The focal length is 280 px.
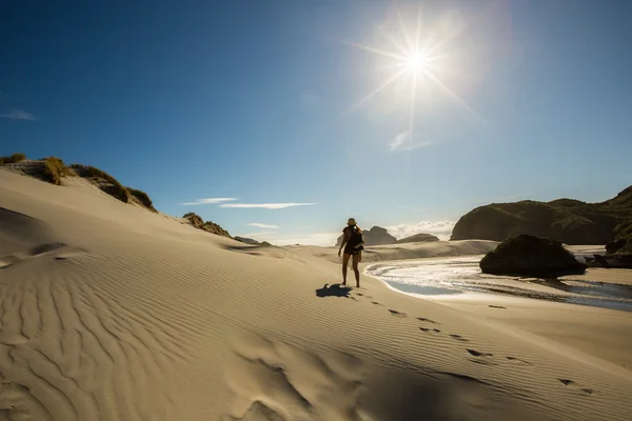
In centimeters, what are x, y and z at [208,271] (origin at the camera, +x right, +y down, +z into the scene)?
(-232, 130, 611)

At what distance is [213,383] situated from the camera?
277 centimetres

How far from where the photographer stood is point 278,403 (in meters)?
2.66

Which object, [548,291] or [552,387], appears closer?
[552,387]

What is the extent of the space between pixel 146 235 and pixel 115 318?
6.12 m

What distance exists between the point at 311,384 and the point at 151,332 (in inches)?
81.1

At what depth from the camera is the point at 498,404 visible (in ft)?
9.29

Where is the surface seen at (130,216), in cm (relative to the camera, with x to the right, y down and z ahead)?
(-859, 27, 1314)

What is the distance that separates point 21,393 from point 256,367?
6.40 ft

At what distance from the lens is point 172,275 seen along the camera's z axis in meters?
5.52

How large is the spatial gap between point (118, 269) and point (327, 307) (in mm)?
3867

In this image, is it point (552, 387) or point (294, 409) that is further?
point (552, 387)

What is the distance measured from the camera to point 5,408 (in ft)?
7.04

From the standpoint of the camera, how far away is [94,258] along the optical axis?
5.47 m

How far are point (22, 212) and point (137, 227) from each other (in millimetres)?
3765

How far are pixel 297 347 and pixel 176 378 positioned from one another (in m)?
1.44

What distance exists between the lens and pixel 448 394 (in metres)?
2.94

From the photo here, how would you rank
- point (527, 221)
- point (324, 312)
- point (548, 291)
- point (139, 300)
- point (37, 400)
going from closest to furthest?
point (37, 400)
point (139, 300)
point (324, 312)
point (548, 291)
point (527, 221)

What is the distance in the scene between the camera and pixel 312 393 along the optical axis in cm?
288

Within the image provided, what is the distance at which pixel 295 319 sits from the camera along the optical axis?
4.52 metres

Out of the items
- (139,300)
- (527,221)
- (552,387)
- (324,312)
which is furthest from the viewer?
(527,221)

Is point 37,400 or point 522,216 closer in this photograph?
point 37,400

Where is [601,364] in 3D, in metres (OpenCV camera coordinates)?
(4.48, 2.42, 4.46)
